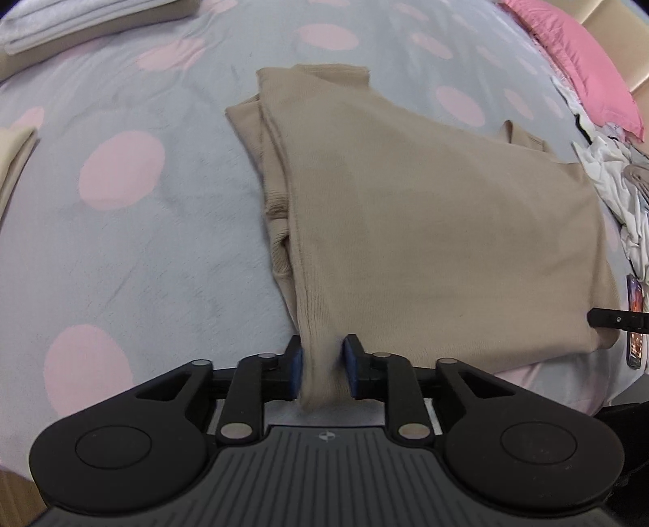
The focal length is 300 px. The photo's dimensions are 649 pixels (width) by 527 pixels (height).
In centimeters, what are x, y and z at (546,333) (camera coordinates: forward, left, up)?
(19.8, -18.2, -5.2)

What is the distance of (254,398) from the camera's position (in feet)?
0.24

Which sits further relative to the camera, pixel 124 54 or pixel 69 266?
pixel 124 54

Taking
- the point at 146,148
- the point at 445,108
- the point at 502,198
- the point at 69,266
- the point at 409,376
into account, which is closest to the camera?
the point at 409,376

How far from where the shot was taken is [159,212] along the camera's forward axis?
178 millimetres

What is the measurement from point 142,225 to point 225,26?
268 mm

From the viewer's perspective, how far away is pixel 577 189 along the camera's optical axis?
0.872 ft

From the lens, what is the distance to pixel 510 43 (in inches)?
20.14

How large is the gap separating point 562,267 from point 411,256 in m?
0.18

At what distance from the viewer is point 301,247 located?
160mm

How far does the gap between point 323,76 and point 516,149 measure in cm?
21.7

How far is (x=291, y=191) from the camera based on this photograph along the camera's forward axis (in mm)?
167

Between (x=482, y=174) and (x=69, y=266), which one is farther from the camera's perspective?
(x=482, y=174)

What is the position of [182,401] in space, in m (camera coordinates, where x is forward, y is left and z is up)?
(0.068, 0.038, -0.034)

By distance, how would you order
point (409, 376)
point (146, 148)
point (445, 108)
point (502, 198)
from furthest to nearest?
point (445, 108)
point (502, 198)
point (146, 148)
point (409, 376)

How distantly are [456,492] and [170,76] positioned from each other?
0.33 metres

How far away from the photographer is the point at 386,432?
0.06 metres

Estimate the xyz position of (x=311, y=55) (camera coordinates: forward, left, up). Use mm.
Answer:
(258, 16, 227)

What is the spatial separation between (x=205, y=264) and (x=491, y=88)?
1.501ft

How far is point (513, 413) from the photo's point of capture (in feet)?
0.19

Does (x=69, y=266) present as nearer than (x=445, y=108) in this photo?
Yes

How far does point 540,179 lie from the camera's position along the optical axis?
0.26 m

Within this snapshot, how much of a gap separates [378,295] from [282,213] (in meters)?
0.07
